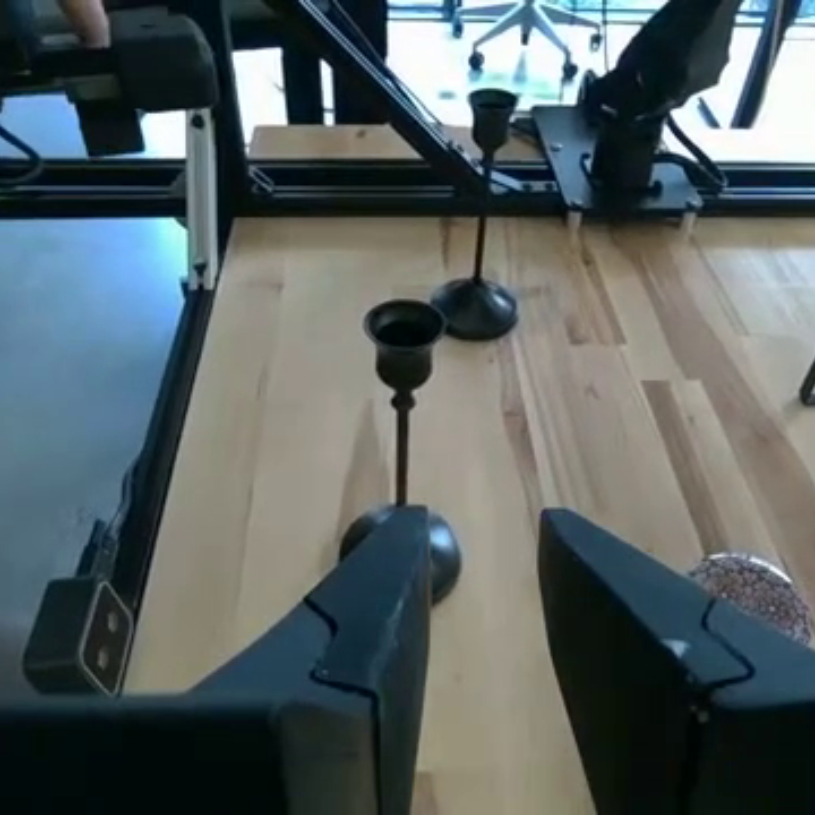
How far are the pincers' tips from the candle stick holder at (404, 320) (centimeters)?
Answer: 20.0
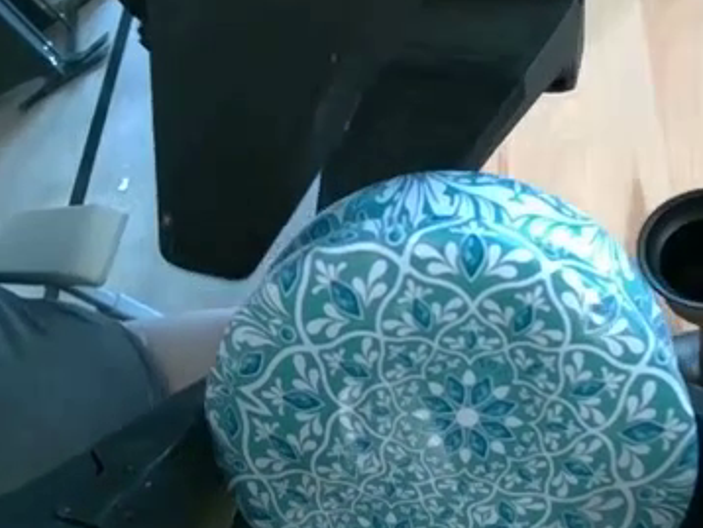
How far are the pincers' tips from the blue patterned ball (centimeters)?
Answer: 3.1
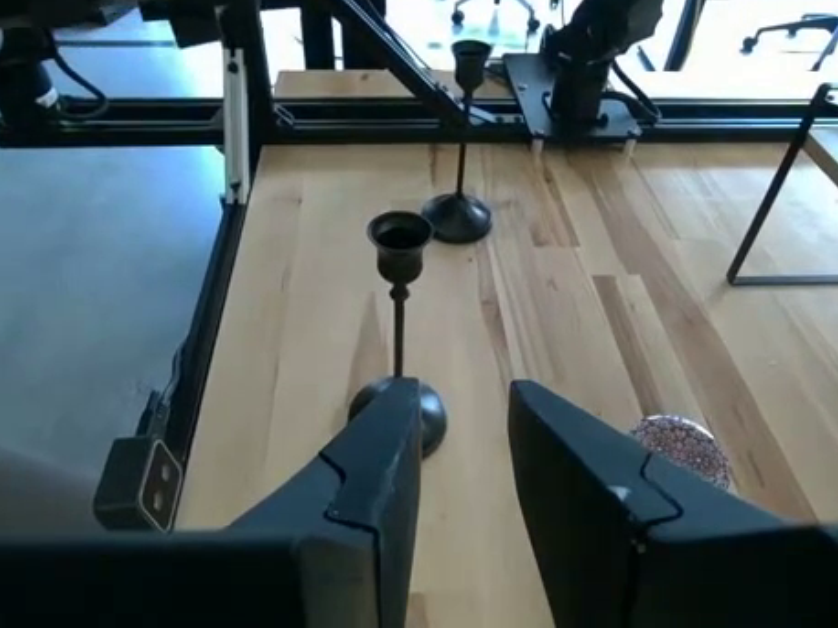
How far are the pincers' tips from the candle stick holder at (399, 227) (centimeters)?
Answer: 20.1
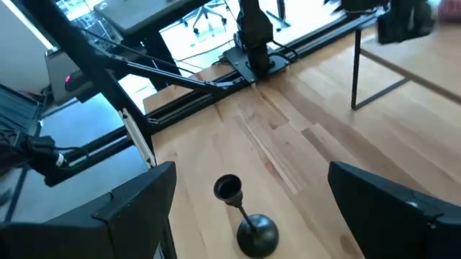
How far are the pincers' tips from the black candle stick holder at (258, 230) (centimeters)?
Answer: 29.5
